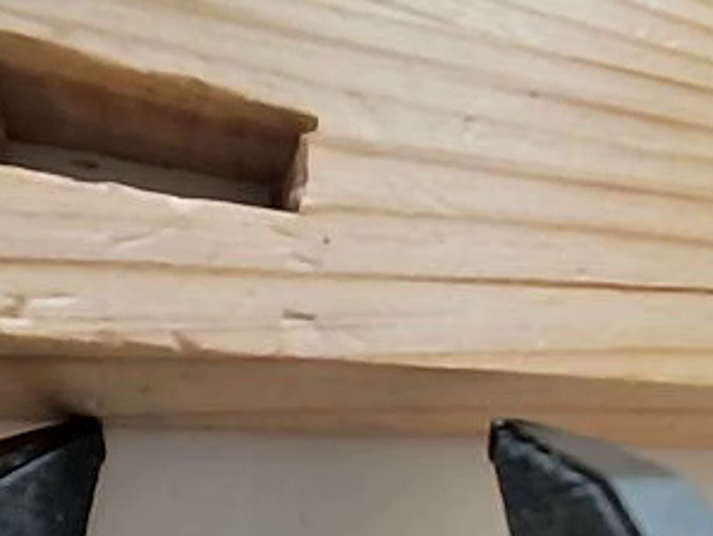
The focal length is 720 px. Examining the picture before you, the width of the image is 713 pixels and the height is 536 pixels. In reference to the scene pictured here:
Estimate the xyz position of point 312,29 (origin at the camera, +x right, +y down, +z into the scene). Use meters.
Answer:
(-0.006, -0.031, 0.105)

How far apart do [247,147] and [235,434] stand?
0.135 ft

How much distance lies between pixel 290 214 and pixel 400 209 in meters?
0.02

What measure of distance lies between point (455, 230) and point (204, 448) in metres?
0.05

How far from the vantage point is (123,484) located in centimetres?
9.6

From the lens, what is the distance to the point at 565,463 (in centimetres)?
7.9

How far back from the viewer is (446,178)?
105 millimetres

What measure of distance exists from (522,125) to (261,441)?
0.202 ft

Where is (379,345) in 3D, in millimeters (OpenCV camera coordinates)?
(3, 10, 89)

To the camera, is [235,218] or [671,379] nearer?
[235,218]

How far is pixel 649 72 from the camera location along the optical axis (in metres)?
0.14

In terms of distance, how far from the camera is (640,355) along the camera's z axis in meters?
0.11

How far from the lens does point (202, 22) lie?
0.320 ft

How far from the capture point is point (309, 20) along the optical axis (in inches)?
4.15

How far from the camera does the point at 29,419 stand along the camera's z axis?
9.4 cm

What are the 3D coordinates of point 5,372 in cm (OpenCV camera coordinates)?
(-3.9, 1.2, 7.9)

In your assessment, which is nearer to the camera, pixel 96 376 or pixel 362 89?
pixel 96 376

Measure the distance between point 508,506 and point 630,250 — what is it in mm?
46

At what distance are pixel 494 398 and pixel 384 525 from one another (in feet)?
0.09

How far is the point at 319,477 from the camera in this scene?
108mm
